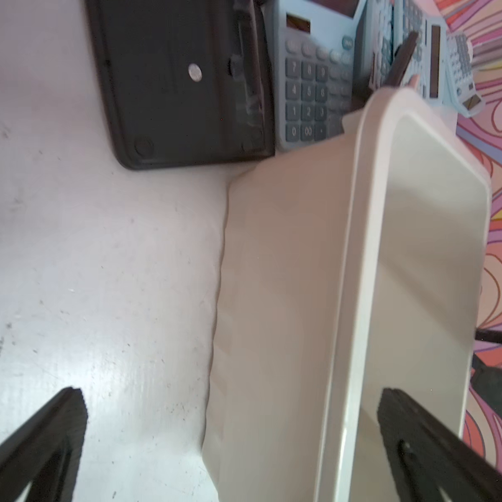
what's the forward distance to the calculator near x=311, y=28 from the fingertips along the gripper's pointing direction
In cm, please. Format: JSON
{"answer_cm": 25.3}

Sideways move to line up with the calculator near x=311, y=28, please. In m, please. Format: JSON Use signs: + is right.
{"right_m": 0.059}

